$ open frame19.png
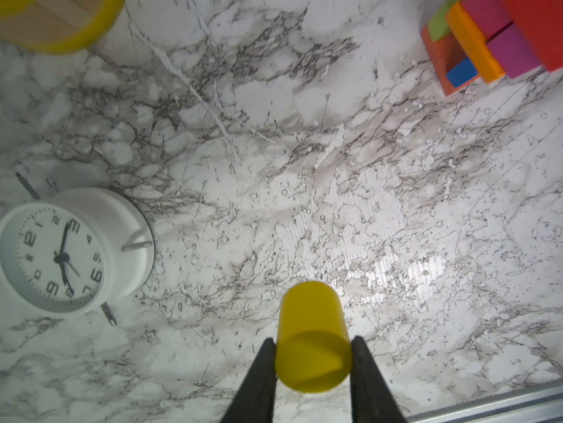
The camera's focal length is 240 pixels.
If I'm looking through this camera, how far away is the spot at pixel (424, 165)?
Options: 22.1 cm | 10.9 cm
22.1 cm
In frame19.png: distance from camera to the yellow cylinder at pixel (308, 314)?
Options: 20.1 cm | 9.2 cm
9.2 cm
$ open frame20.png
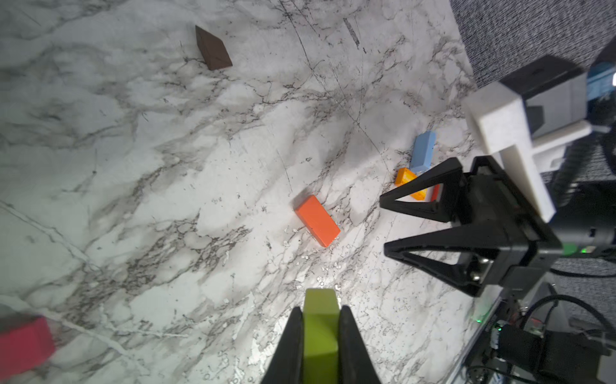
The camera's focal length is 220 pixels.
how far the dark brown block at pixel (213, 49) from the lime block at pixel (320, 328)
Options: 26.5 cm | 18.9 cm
26.5 cm
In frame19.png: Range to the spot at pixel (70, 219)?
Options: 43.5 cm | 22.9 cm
22.9 cm
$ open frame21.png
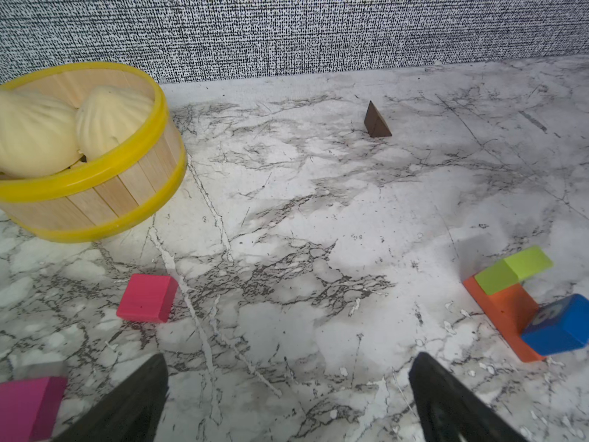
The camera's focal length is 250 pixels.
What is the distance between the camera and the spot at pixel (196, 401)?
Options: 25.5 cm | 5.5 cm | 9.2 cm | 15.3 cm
15.3 cm
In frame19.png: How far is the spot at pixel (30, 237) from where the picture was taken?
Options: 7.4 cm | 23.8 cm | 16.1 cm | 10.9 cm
23.8 cm
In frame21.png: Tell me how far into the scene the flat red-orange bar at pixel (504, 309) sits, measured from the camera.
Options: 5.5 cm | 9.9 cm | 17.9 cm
17.9 cm
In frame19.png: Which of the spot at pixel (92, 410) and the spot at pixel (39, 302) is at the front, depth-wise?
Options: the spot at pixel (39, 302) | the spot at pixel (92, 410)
the spot at pixel (39, 302)
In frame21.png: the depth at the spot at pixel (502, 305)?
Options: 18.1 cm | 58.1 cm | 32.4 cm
18.1 cm
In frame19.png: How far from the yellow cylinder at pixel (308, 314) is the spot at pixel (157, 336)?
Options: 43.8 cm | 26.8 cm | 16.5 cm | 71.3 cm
26.8 cm
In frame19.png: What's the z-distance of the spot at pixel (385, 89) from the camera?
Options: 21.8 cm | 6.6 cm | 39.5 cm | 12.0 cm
21.8 cm
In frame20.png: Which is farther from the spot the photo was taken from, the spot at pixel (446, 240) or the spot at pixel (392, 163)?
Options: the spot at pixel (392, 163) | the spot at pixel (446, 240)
the spot at pixel (392, 163)
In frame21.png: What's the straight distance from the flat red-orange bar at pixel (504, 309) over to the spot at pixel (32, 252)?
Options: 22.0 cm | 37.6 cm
37.6 cm
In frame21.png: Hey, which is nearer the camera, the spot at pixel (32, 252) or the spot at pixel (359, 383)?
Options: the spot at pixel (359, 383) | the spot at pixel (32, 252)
the spot at pixel (359, 383)
